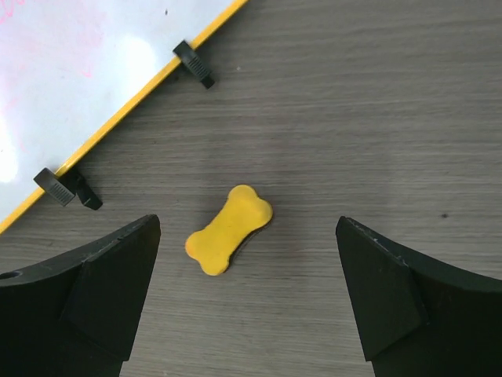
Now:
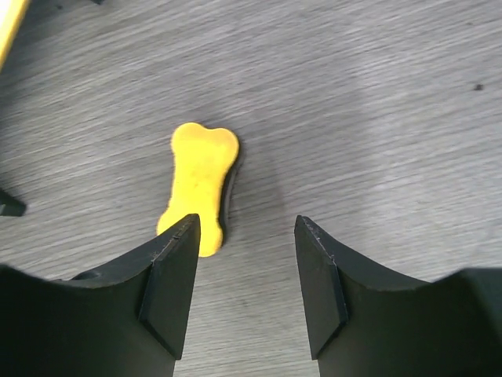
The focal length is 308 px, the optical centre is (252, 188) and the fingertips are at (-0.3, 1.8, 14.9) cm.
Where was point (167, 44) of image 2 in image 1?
[242, 124]
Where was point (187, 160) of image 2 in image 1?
[232, 208]
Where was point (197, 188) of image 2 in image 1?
[228, 229]
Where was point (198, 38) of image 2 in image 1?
[265, 126]
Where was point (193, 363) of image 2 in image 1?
[188, 361]
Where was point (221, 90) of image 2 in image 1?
[270, 166]
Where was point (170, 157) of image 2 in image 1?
[221, 201]
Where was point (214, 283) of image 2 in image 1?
[224, 301]
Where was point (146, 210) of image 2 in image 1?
[190, 233]
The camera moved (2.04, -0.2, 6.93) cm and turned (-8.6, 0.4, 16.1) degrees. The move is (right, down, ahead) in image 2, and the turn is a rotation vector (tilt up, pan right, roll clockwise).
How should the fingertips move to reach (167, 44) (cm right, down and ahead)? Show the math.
Match in image 1: (242, 124)
Lens distortion: small
Without the rotation = (242, 124) rotated by (8.6, -0.4, -16.1) degrees = (215, 80)
Disparity in x = 215 - 167 = 48 px
Pixels from centre = 215 - 252 = -37 px
Depth = (focal length * move right - pixels from centre * move ahead) / disparity = (308 * 2.04 - (-37) * 6.93) / 48 = (628.32 - (-256.41)) / 48 = 884.73 / 48 = 18.4 cm
Right of the camera = (x - centre x) * depth / focal length = (167 - 252) * 18.4 / 308 = -5.1 cm
Down from the camera = (y - centre y) * depth / focal length = (44 - 188) * 18.4 / 308 = -8.6 cm
Offset = (right, down, depth) - fingertips = (-5.1, -8.6, 18.4) - (-0.3, 1.8, 14.9) = (-4.8, -10.4, 3.5) cm
Would closing now pinch that exact spot? no
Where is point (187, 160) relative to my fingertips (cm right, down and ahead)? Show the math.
Match in image 1: (232, 208)
Lens distortion: small
Without the rotation = (232, 208) rotated by (8.6, -0.4, -16.1) degrees = (230, 167)
Disparity in x = 230 - 187 = 43 px
Pixels from centre = 230 - 252 = -22 px
Depth = (focal length * move right - pixels from centre * move ahead) / disparity = (308 * 2.04 - (-22) * 6.93) / 43 = (628.32 - (-152.46)) / 43 = 780.78 / 43 = 18.2 cm
Right of the camera = (x - centre x) * depth / focal length = (187 - 252) * 18.2 / 308 = -3.8 cm
Down from the camera = (y - centre y) * depth / focal length = (160 - 188) * 18.2 / 308 = -1.7 cm
Offset = (right, down, depth) - fingertips = (-3.8, -1.7, 18.2) - (-0.3, 1.8, 14.9) = (-3.5, -3.5, 3.3) cm
Would closing now pinch that exact spot? no
